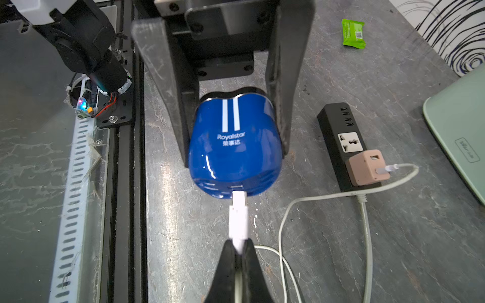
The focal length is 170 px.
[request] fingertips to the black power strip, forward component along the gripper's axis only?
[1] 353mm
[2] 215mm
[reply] 2
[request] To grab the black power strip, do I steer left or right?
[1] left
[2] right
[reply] 2
